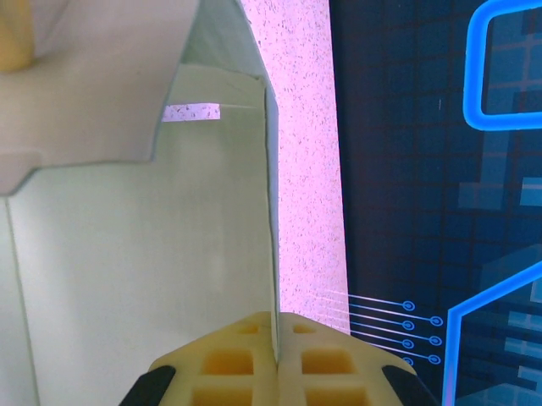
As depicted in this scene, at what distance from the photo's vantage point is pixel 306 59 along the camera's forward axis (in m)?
0.34

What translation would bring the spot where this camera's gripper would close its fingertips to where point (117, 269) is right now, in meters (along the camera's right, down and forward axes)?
(-0.077, -0.004, 0.069)

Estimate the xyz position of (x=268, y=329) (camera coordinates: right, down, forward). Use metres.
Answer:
(-0.001, 0.030, 0.080)

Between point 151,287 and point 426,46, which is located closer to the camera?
point 151,287

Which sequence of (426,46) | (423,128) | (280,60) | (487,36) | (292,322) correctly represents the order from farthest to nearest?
(423,128), (426,46), (487,36), (280,60), (292,322)

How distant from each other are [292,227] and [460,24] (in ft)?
0.92

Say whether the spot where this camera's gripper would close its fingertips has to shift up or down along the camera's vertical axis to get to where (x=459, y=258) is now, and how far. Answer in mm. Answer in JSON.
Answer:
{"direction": "down", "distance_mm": 35}

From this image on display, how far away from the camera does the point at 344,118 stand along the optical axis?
0.44m

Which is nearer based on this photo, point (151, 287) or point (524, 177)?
point (151, 287)

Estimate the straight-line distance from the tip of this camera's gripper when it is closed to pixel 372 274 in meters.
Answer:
0.45

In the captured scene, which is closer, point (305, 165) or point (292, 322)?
point (292, 322)

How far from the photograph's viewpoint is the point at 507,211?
391 millimetres

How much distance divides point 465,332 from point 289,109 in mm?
413

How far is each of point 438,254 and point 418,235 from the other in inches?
1.41

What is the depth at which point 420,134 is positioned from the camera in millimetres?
407

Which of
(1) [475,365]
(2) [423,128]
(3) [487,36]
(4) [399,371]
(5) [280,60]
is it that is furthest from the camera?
(1) [475,365]

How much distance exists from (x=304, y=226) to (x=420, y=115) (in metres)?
0.20

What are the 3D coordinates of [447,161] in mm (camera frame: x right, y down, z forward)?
(214, -55, 403)

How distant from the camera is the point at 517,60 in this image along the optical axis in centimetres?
33.7

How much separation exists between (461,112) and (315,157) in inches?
6.96

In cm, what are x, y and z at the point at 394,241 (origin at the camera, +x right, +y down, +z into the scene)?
(17.5, 5.0, 47.5)

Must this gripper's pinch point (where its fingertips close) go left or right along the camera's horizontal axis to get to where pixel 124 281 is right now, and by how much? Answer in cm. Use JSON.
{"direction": "left", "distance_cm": 7.5}

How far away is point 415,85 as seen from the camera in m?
0.39

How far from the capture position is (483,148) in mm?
380

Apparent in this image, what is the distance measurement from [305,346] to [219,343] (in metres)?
0.02

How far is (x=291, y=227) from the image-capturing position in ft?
1.09

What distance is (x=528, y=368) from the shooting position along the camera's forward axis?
17.67 inches
